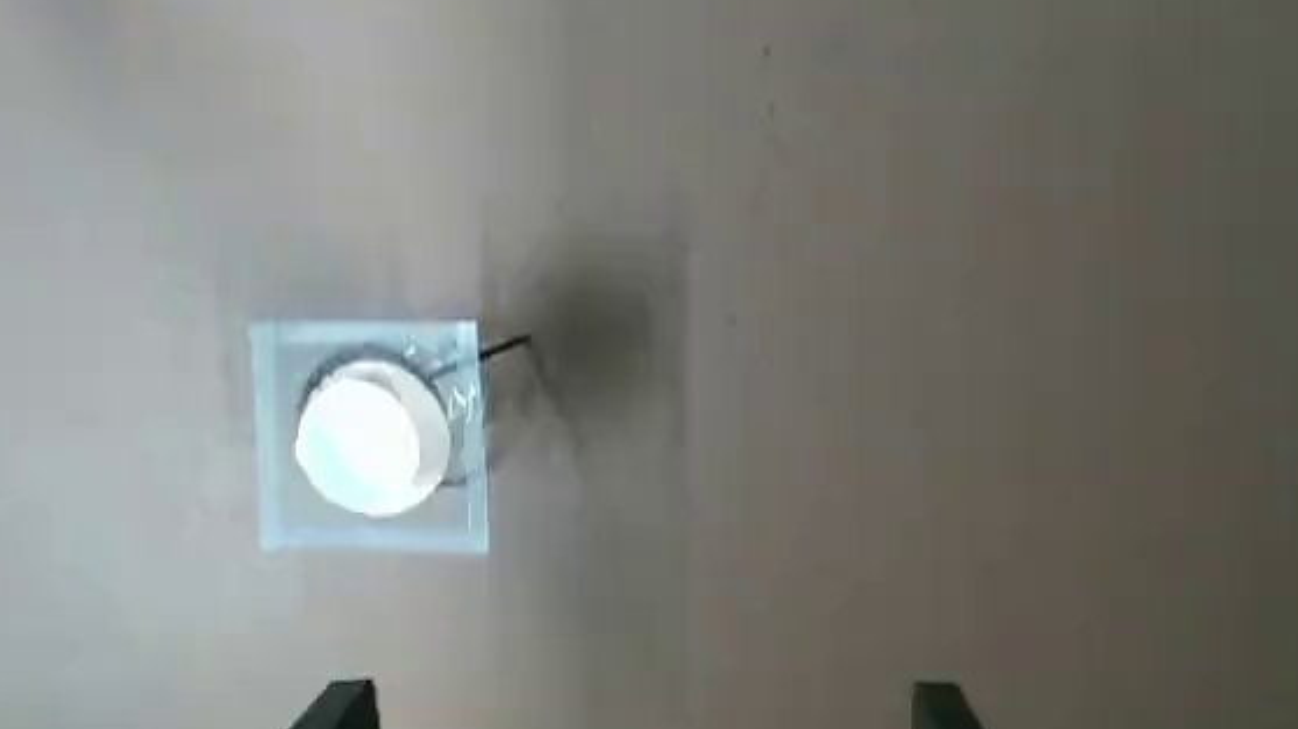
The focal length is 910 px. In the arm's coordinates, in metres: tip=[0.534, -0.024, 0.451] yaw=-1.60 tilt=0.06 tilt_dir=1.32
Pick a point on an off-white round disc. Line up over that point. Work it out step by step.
Off-white round disc: pixel (376, 429)
Where the gripper would land: (733, 389)
Gap right in the picture ~ -0.179 m
Gap up in the picture ~ -0.003 m
Picture right, in the arm's axes = (cos(yaw), sin(yaw)) = (cos(-1.60), sin(-1.60)) = (-0.029, -1.000)
Picture up, in the arm's axes = (-sin(yaw), cos(yaw)) = (1.000, -0.029)
Move = gap right * picture right + gap up * picture up = -0.179 * (-0.029, -1.000) + (-0.003) * (1.000, -0.029) = (0.002, 0.179) m
Target = tip + move = (0.534, -0.024) + (0.002, 0.179) = (0.536, 0.155) m
Length of the move = sqrt(0.002**2 + 0.179**2) = 0.179 m
Already lined up (within 0.02 m)? 0.179 >= 0.02, so no
